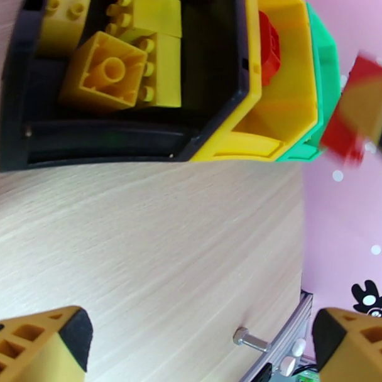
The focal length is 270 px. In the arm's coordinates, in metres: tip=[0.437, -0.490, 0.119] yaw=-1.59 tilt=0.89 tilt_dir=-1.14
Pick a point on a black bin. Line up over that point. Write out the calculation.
Black bin: at (103, 147)
Where the gripper would land: (85, 255)
Error right in the image ≈ -0.002 m
Error up in the image ≈ 0.067 m
Image right, in the arm's axes = (cos(yaw), sin(yaw)) = (cos(-1.59), sin(-1.59)) = (-0.019, -1.000)
Image up, in the arm's axes = (-sin(yaw), cos(yaw)) = (1.000, -0.019)
Move = error right * image right + error up * image up = -0.002 * (-0.019, -1.000) + 0.067 * (1.000, -0.019) = (0.067, 0.001) m
New position = tip + move = (0.437, -0.490) + (0.067, 0.001) = (0.504, -0.489) m
Length of the move = sqrt(0.067^2 + 0.001^2) = 0.067 m
Already lined up (within 0.02 m)? 0.067 >= 0.02, so no
